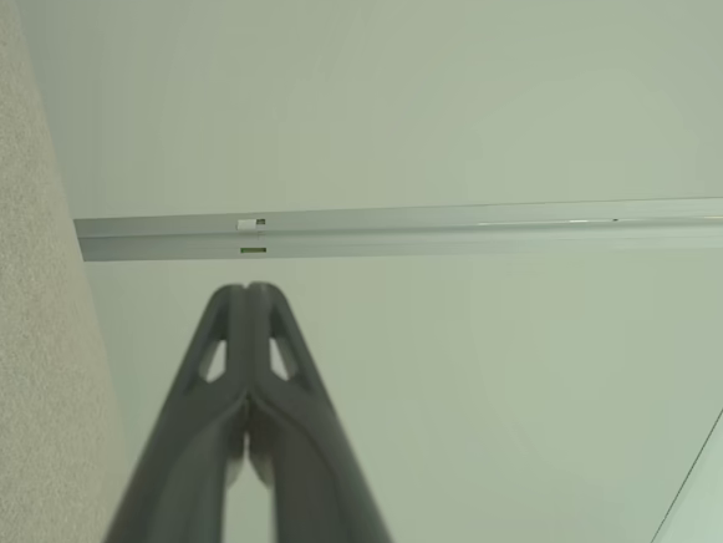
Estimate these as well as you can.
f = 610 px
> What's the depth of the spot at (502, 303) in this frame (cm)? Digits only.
91.7
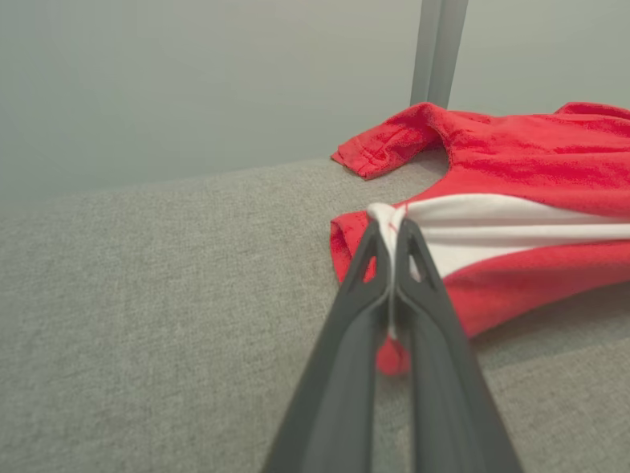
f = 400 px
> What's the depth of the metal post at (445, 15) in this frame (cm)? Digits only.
50.3
